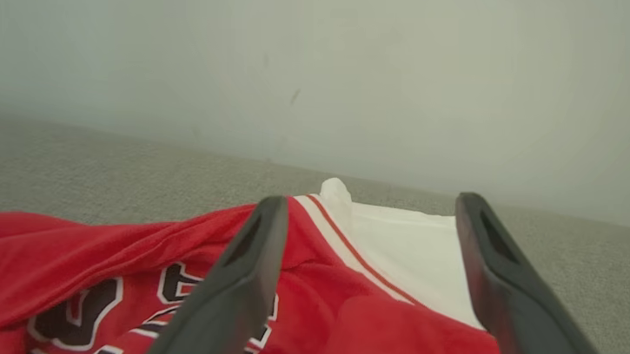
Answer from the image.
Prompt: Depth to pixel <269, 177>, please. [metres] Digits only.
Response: 0.352

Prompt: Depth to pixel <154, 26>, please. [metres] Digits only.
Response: 0.453

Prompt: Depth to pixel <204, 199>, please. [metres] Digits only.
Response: 0.313

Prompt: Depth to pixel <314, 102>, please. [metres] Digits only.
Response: 0.456

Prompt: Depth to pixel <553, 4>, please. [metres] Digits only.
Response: 0.344

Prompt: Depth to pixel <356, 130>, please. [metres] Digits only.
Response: 0.460

